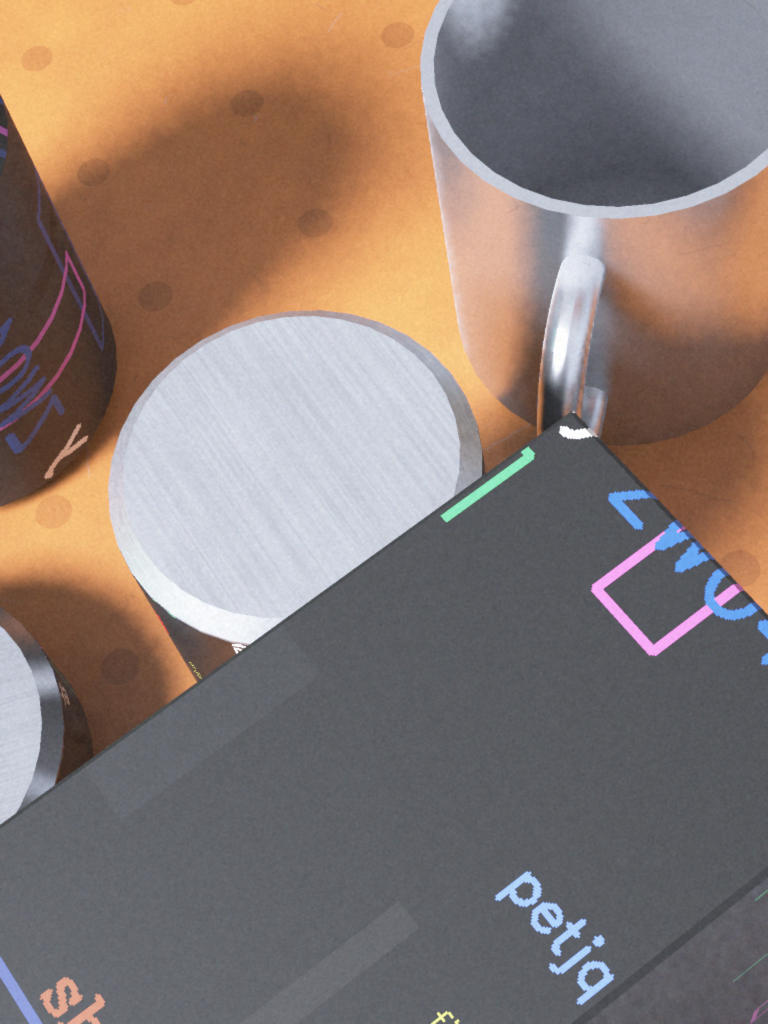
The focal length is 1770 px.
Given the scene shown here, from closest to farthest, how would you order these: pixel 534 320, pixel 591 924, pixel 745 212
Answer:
pixel 591 924 → pixel 745 212 → pixel 534 320

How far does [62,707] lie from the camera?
0.411 metres

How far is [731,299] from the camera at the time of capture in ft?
1.340

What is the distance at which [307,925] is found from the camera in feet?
0.628

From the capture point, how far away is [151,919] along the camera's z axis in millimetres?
194

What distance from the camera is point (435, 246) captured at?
49.2cm

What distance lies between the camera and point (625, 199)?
487 mm

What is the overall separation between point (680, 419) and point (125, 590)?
149 millimetres

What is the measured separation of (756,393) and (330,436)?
16.0cm

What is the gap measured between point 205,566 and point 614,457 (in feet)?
0.448

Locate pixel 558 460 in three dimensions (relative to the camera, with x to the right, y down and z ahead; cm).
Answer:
(2.1, -0.6, 21.3)

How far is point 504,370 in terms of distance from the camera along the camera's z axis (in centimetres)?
44.8

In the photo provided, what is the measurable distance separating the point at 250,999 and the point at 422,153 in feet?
1.166

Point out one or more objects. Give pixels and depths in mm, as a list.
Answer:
- mug [612,144]: 482 mm

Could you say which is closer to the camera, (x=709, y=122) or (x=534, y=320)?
(x=534, y=320)

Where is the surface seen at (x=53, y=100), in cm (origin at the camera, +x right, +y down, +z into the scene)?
(-10.0, -12.4, 53.3)

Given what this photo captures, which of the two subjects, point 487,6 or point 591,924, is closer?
point 591,924

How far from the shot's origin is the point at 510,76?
0.443 metres
